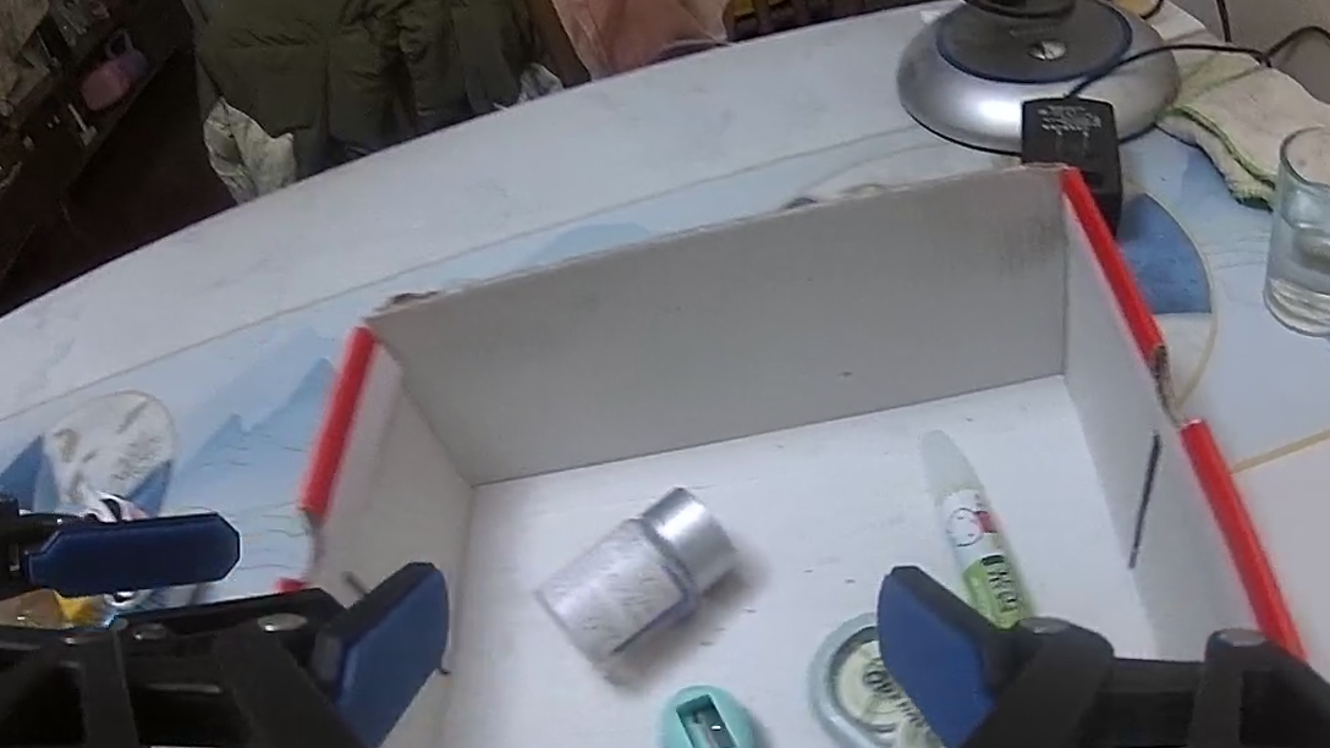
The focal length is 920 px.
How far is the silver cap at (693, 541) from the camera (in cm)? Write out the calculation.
Actual size ≈ 3.7 cm
Opposite edges: (661, 499), (721, 577)
Size in pixels = √((721 − 661)² + (577 − 499)²) = 98 px
Depth = focal length × actual size ÷ size in pixels = 920 × 3.7 ÷ 98 = 34.7 cm
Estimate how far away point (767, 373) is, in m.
0.375
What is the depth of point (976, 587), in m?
0.304
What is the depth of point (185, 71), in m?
3.811
